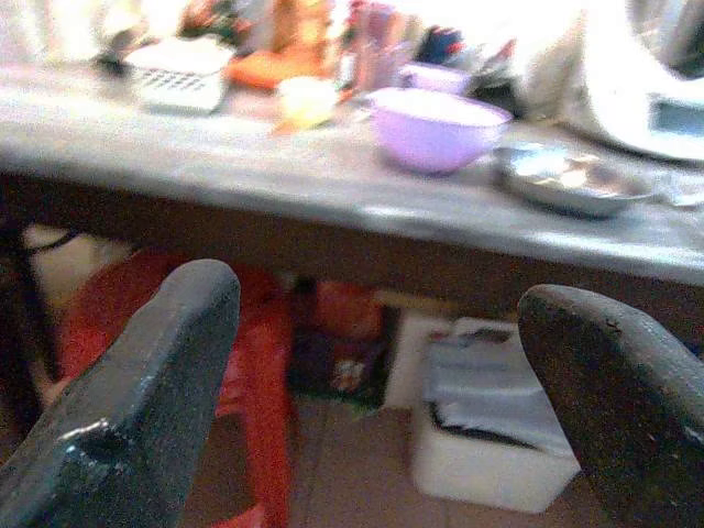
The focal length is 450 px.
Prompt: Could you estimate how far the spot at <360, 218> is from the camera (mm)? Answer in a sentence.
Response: The spot at <360, 218> lies at roughly 370 mm from the camera.

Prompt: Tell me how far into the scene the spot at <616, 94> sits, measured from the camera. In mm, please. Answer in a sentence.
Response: The spot at <616, 94> appears at a camera distance of 700 mm.

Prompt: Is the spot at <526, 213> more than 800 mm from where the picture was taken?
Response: No.

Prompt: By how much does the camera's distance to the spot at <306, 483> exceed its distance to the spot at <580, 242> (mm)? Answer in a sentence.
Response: Measured from the camera, the spot at <306, 483> sits behind the spot at <580, 242> by 543 mm.

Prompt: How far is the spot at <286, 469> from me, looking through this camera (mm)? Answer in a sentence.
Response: The z-distance from the camera to the spot at <286, 469> is 756 mm.

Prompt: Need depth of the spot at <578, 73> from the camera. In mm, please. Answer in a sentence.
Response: The z-distance from the camera to the spot at <578, 73> is 755 mm.

